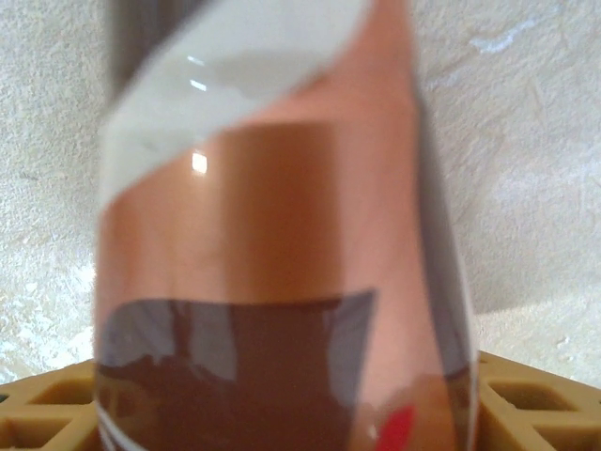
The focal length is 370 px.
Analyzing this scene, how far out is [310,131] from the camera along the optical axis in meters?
0.07

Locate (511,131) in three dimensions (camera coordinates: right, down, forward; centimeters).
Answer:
(4.5, -1.9, 7.7)

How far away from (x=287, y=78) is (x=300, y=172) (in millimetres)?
17

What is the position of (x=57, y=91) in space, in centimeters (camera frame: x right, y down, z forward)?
(-4.6, -2.5, 6.9)

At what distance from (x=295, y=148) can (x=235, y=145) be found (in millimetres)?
11

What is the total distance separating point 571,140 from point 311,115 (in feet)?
0.19

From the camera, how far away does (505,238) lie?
89 mm

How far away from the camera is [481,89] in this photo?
73 millimetres

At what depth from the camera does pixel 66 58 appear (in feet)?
0.22

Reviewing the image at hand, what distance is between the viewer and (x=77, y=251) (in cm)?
8.6

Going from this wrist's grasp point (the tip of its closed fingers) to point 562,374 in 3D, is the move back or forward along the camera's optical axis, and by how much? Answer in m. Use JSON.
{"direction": "forward", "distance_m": 0.020}

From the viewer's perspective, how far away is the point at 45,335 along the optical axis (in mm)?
98

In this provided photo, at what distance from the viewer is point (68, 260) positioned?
87mm

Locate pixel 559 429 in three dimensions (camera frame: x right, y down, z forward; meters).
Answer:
(0.041, 0.032, 0.057)

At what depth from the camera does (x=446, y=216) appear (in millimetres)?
85

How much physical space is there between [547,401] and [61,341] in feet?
0.37

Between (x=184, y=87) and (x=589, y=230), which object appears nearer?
(x=184, y=87)

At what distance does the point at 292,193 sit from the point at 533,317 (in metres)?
0.08

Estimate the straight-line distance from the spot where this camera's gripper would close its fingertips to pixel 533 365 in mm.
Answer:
74

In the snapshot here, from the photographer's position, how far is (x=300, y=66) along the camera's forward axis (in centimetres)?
6.7

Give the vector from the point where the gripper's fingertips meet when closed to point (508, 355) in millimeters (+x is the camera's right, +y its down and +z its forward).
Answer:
(62, 5, 15)

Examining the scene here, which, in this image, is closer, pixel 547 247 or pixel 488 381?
pixel 488 381

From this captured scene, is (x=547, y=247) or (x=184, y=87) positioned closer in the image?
(x=184, y=87)

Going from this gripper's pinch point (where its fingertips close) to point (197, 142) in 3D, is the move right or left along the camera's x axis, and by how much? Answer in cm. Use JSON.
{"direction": "left", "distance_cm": 2.0}
